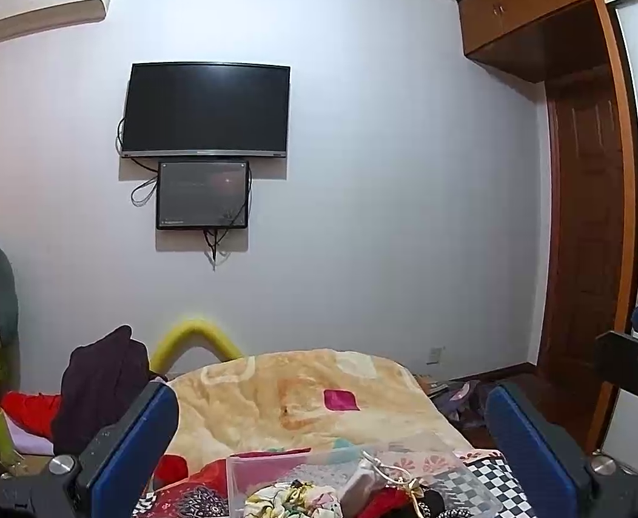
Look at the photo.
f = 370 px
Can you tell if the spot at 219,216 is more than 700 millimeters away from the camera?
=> Yes
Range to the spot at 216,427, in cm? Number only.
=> 76.7
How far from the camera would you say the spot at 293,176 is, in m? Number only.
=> 1.668
